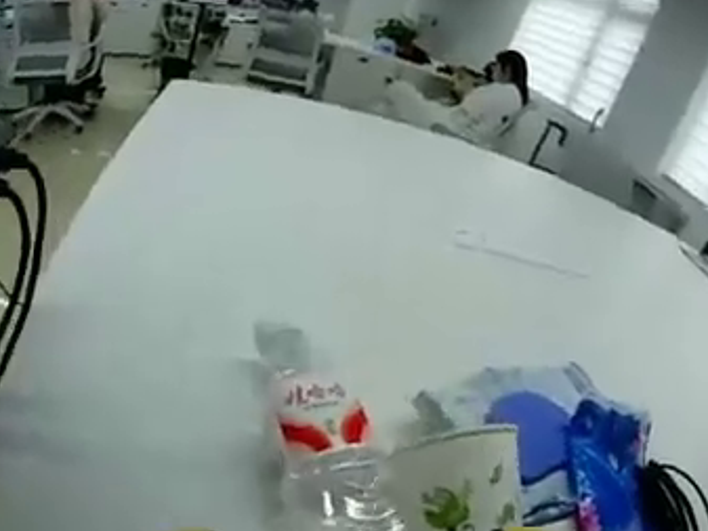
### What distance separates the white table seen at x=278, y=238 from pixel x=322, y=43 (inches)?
The distance is about 114.4 in.

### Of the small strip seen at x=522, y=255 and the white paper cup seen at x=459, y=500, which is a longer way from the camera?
The small strip lies farther out.

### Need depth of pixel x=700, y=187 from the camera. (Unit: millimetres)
I'd estimate 2211 mm.

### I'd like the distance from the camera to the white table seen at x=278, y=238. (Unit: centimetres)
Somewhere near 45.2 cm.

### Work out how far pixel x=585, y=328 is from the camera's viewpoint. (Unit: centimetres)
It's about 51.5 cm away.

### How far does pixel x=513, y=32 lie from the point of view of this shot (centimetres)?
425.7 cm, roughly.

